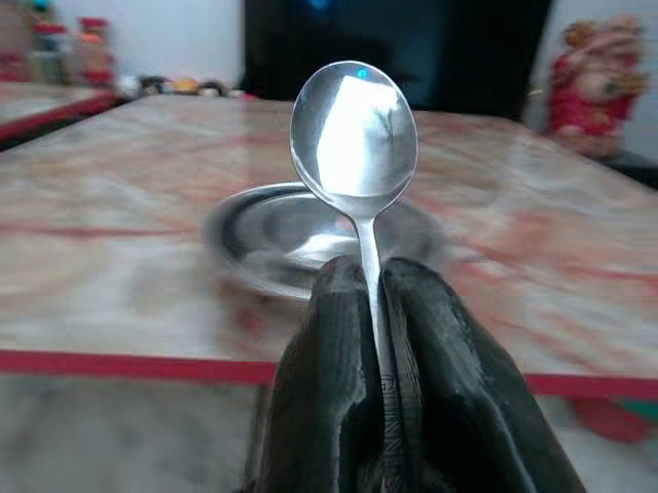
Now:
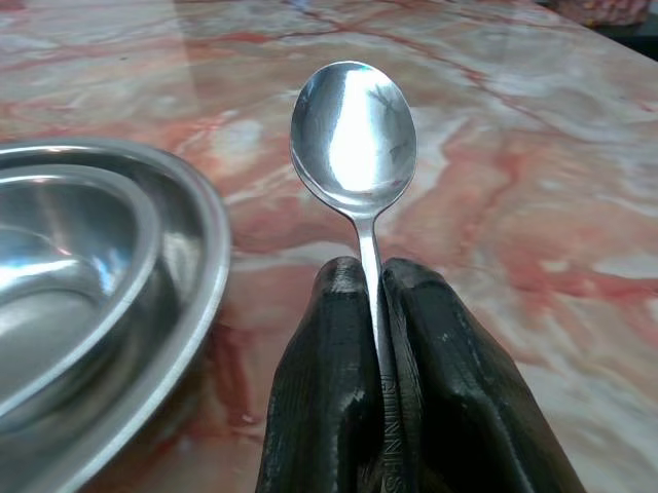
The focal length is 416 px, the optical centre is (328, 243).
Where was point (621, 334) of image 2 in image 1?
[615, 283]
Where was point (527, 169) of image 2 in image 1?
[559, 223]
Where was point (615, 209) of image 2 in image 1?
[607, 242]
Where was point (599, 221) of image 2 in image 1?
[600, 246]
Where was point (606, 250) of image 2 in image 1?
[605, 257]
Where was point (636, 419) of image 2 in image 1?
[623, 304]
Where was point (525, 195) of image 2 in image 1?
[561, 234]
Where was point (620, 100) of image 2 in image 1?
[605, 195]
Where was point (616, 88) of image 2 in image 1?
[601, 189]
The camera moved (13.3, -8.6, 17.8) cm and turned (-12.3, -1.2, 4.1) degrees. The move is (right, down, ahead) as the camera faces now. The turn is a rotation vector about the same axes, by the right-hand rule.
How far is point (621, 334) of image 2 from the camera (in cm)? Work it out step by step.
Match in image 1: (615, 283)
Lens distortion: small
Without the rotation = (615, 283) rotated by (12.3, 1.2, -4.1) degrees = (629, 172)
Shift in y = 172 − 334 = -162 px
Pixels from centre = 172 − 243 = -71 px
Depth = (focal length × move down − pixels from centre × move ahead) / shift = (416 × (-8.6) − (-71) × 17.8) / (-162) = (-3577.6 − (-1263.8)) / (-162) = -2313.8 / (-162) = 14.3 cm
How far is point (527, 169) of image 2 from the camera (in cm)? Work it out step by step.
Match in image 1: (559, 223)
Lens distortion: small
Without the rotation = (559, 223) rotated by (12.3, 1.2, -4.1) degrees = (574, 112)
Shift in y = 112 − 169 = -57 px
Pixels from centre = 112 − 243 = -131 px
Depth = (focal length × move down − pixels from centre × move ahead) / shift = (416 × (-8.6) − (-131) × 17.8) / (-57) = (-3577.6 − (-2331.8)) / (-57) = -1245.8 / (-57) = 21.9 cm
